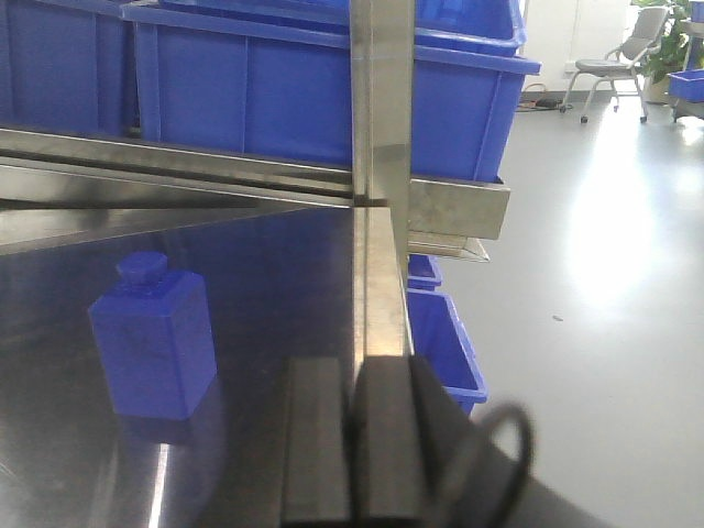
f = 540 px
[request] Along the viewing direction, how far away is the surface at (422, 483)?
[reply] Approximately 8.0 centimetres.
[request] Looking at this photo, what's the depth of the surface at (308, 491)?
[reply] 7.6 centimetres, roughly.
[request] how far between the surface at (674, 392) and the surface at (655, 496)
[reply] That's roughly 38.6 centimetres.
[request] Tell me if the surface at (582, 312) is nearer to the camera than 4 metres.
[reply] yes
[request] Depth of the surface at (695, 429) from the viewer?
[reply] It's roughly 128.4 centimetres from the lens.
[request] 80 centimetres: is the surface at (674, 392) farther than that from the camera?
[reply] yes
